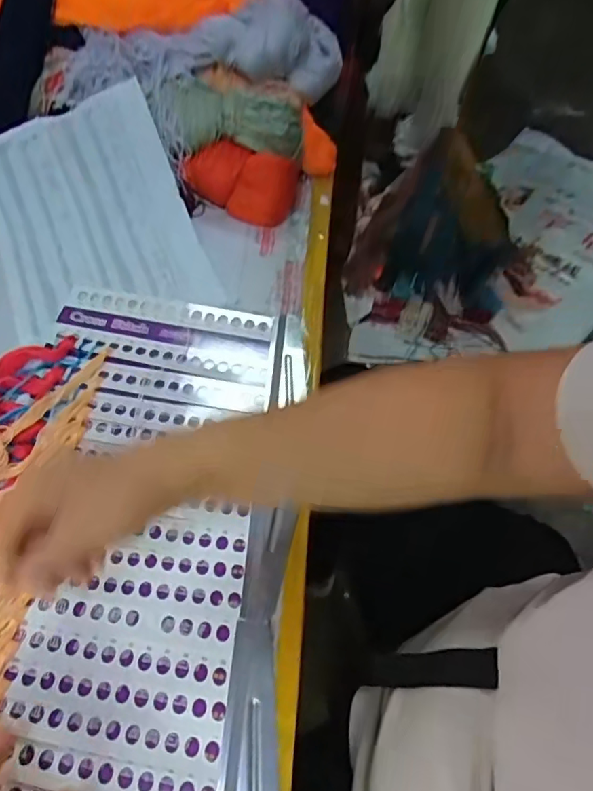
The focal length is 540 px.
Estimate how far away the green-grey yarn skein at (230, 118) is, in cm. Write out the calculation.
Edge pixels: (162, 112), (302, 118)
Physical size ≈ 15.5 cm
Apparent size = √((302 - 162)² + (118 - 112)²) = 140 px
Depth = focal length · physical size / apparent size = 540 · 15.5 / 140 = 59.8 cm
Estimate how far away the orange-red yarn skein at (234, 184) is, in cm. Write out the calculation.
Edge pixels: (182, 167), (296, 198)
Physical size ≈ 13.3 cm
Apparent size = √((296 - 182)² + (198 - 167)²) = 118 px
Depth = focal length · physical size / apparent size = 540 · 13.3 / 118 = 60.9 cm
